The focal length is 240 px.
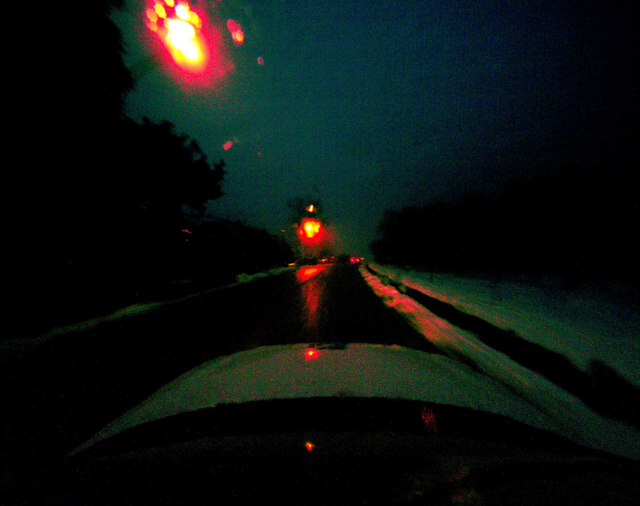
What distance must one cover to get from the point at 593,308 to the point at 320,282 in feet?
33.4

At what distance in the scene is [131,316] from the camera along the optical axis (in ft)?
19.8

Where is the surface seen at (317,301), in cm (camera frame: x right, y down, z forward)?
(-22, 159, 770)

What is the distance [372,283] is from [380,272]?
6.86 metres

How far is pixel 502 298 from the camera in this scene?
258 inches

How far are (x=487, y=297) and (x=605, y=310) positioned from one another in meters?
2.79

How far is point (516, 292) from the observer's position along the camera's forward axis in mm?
9621

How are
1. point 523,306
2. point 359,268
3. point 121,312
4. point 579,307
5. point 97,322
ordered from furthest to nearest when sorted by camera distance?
point 359,268
point 579,307
point 121,312
point 523,306
point 97,322

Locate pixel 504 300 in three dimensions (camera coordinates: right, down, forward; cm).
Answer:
(465, 125, 618)

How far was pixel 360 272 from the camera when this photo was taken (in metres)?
19.4

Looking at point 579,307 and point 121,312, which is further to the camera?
point 579,307

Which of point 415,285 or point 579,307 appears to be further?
point 415,285

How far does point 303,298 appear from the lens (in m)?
8.26

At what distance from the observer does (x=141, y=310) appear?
639 cm

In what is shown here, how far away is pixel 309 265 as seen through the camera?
37222 millimetres

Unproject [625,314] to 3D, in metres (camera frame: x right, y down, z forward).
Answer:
(7.39, 1.53, 5.88)

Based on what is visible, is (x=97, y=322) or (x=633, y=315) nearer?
(x=97, y=322)

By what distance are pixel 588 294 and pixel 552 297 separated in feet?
18.2

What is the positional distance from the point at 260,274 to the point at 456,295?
13.6 metres

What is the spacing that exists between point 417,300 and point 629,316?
4.58 metres

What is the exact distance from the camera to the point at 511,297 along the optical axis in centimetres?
738

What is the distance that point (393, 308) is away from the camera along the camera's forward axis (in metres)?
6.50

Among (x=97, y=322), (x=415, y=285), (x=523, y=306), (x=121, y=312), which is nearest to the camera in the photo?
(x=97, y=322)
